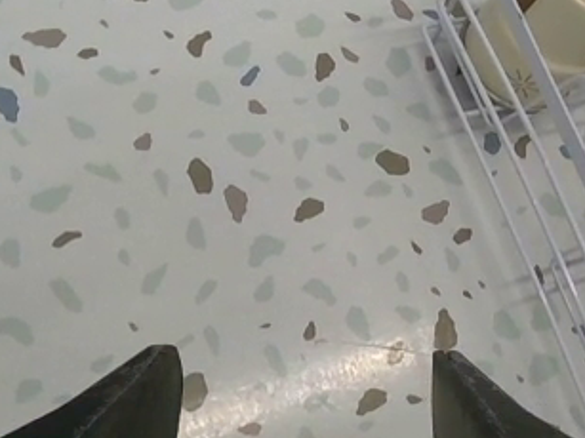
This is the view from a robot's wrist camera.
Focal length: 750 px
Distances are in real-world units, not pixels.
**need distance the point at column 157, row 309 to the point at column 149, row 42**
About 15.0 centimeters

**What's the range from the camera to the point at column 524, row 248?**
About 43.6 centimeters

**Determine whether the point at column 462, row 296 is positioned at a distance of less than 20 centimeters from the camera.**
No

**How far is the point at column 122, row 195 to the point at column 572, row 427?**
About 27.5 centimeters

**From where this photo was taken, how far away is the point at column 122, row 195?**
About 38.3 centimeters

